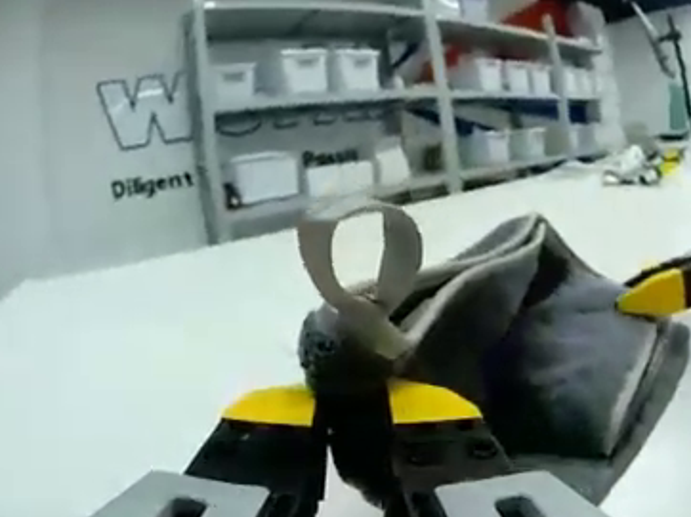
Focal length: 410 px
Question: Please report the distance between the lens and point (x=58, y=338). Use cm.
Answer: Roughly 40.1 centimetres.

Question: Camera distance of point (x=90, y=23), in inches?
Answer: It's roughly 74.9 inches from the lens.

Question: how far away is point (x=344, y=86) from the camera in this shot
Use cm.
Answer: Maybe 212.4 centimetres.

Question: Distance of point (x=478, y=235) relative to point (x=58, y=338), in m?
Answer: Around 0.646 metres.

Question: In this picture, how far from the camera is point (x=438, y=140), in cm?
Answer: 323.4 centimetres from the camera.

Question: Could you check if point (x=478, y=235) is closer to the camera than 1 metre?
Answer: Yes

